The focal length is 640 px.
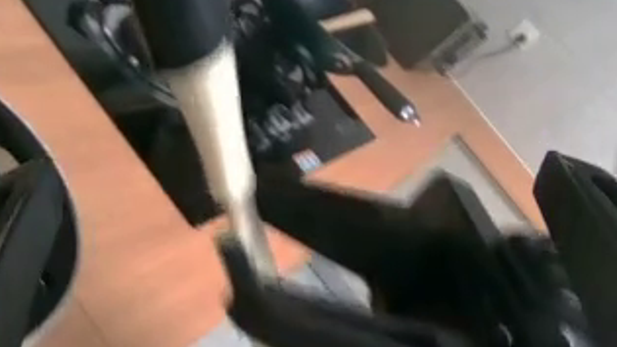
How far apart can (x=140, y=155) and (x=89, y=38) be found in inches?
7.08

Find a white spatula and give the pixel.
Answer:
(216,140)

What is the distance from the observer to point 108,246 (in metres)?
0.558

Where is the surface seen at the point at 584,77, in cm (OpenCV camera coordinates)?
(81.3, -28.3, 197.0)

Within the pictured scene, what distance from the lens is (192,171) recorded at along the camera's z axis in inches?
29.59

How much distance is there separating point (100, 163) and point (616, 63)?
5.737 feet

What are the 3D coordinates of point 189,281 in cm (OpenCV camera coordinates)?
(-11.9, 10.7, 61.9)

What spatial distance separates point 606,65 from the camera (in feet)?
6.419

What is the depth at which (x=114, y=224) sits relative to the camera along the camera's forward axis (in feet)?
1.903

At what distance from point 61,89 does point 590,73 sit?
5.638 ft

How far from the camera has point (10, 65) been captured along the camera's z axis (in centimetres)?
61.2

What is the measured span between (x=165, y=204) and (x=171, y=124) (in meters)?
0.152

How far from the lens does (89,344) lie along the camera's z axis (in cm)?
47.0

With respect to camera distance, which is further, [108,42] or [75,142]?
[108,42]

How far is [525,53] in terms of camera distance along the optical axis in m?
1.979

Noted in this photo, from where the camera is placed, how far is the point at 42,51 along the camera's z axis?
0.669 meters
